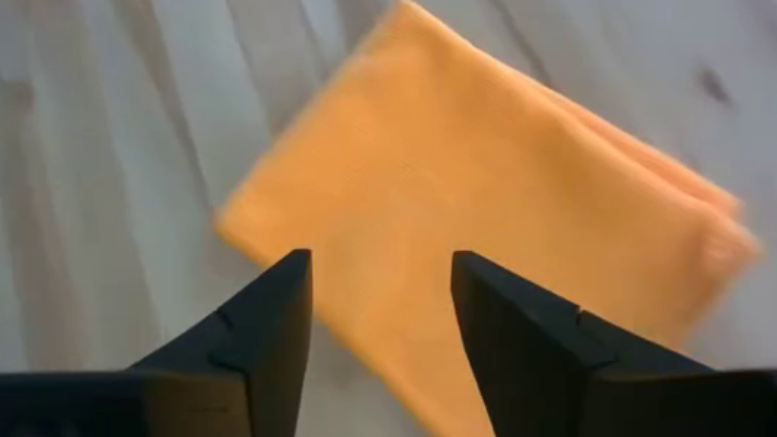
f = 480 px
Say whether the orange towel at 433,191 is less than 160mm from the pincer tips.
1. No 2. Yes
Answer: 2
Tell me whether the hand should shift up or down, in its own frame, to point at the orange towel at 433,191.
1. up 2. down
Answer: 2
